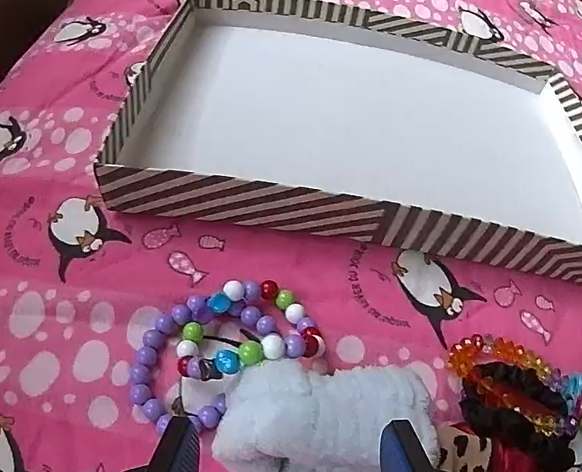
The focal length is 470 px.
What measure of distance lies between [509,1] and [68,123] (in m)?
0.504

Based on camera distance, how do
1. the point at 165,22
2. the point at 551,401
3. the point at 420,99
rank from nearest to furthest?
the point at 551,401 → the point at 420,99 → the point at 165,22

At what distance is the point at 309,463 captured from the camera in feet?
0.480

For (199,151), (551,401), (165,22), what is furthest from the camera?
(165,22)

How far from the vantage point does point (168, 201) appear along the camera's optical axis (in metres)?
0.240

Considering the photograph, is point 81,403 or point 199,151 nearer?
point 81,403

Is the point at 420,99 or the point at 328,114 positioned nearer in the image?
the point at 328,114

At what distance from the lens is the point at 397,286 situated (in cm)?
24.4

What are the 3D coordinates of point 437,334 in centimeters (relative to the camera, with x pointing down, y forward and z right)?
(4.8, 22.9, 7.5)

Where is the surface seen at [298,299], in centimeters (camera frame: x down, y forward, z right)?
(3.1, 23.2, 0.4)

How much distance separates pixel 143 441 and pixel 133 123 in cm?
18.1

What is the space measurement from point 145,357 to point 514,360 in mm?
183

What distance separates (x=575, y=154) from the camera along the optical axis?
335mm

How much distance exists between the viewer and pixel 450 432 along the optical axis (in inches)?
6.56

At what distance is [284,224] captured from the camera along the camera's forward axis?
0.247 m

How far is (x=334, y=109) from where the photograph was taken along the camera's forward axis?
1.075 ft

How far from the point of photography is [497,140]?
0.339m

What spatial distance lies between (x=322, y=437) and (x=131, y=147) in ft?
0.653

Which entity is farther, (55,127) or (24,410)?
(55,127)

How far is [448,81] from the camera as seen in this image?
0.378 metres

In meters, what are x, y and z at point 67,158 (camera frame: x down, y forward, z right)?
(-0.053, 0.272, -0.138)

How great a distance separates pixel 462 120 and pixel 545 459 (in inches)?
10.08

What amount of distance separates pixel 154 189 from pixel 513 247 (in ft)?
0.630
